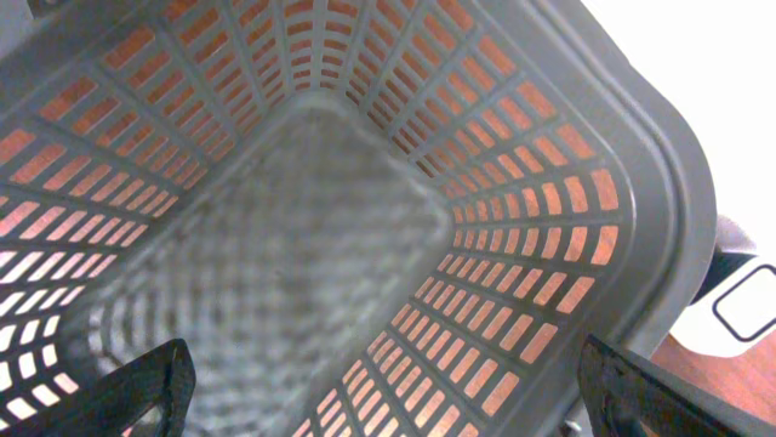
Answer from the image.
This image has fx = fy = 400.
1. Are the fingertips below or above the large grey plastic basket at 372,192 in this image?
Below.
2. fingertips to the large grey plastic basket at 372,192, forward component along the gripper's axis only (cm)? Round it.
32 cm.
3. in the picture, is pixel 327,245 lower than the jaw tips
No.
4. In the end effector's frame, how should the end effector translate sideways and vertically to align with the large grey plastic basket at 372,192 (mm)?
Left 18 mm and down 86 mm.
